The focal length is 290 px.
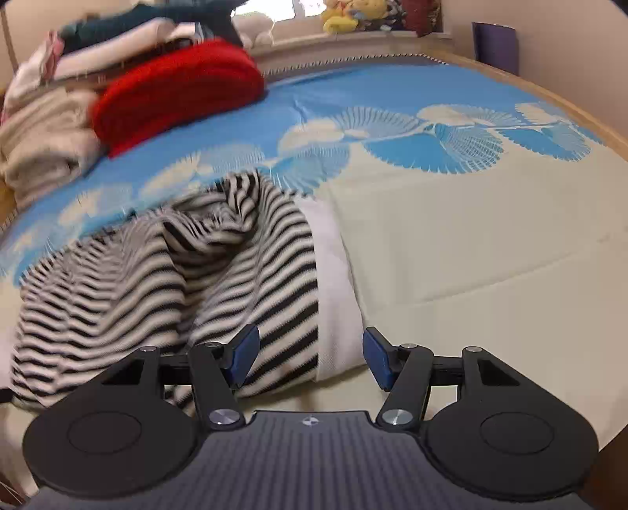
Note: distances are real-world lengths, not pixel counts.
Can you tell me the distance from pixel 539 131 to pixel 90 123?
4.447ft

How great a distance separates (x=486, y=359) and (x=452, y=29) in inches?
67.31

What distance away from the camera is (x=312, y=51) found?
1112 millimetres

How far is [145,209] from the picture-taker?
1.577 ft

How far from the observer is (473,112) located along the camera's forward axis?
0.550m

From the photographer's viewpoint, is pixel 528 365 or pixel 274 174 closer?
pixel 528 365

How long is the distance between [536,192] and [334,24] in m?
1.282

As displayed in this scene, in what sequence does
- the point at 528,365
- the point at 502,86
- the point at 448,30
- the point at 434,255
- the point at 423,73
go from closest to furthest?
the point at 528,365 < the point at 434,255 < the point at 502,86 < the point at 423,73 < the point at 448,30

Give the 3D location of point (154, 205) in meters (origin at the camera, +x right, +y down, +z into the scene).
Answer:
(-0.294, -0.106, 0.482)

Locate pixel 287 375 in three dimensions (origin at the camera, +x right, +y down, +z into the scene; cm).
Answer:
(-1.7, 7.7, 19.0)

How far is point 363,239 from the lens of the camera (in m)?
0.319

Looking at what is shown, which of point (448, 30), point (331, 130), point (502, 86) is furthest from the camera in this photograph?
point (448, 30)

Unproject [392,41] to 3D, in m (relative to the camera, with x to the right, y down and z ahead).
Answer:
(0.397, -1.102, 1.115)

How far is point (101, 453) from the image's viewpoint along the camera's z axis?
1.42 inches

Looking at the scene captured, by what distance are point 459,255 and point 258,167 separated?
1.187 feet

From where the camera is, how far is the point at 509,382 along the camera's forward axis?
66mm

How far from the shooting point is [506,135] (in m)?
0.457

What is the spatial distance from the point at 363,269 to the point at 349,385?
12.1 cm

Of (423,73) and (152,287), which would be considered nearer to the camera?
(152,287)

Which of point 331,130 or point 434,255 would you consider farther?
point 331,130

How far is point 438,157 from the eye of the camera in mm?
420

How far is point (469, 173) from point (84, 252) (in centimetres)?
54.3

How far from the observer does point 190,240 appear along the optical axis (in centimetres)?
25.7
